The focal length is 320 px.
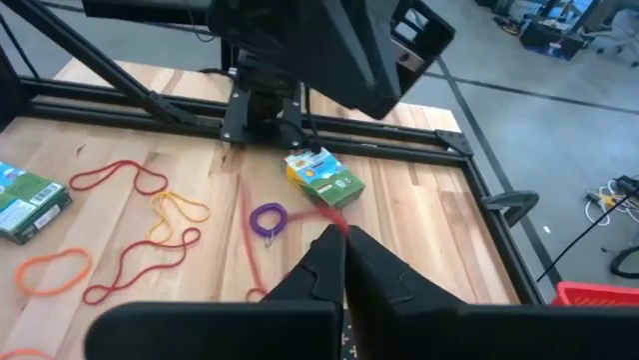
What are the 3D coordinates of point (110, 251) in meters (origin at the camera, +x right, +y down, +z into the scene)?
(-0.236, 0.080, 0.367)

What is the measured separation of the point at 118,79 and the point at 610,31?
17.563 feet

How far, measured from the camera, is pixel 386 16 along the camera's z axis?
141 millimetres

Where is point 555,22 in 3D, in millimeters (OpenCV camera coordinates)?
(2820, -1879, 3771)

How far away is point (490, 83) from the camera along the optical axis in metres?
2.85

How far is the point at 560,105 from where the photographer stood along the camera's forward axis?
2.83 m

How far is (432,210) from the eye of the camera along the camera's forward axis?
0.51 metres

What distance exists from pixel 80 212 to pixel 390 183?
17.09 inches

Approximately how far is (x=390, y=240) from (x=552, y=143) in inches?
100.58

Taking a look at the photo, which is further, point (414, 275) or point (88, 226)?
point (88, 226)

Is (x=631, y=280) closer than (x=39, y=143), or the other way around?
(x=39, y=143)

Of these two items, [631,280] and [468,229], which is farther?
[631,280]

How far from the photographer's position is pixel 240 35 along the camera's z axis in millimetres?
134

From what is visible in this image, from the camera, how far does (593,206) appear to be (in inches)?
77.63

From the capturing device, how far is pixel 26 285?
32.8 centimetres

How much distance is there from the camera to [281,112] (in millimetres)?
511

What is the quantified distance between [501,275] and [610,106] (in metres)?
3.69

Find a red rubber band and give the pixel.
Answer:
[319,217]
